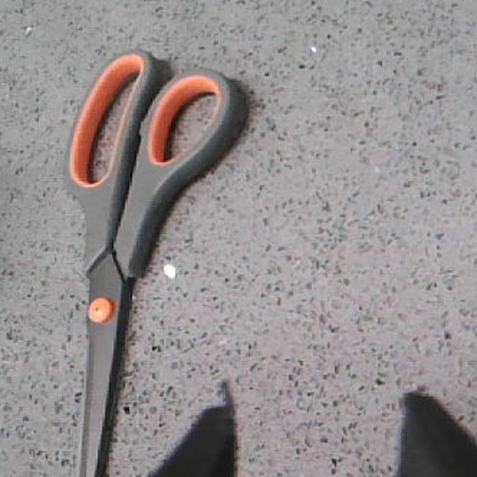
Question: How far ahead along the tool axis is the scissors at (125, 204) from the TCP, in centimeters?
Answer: 17.9 cm

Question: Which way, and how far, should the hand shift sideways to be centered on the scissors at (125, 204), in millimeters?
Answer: left 78 mm

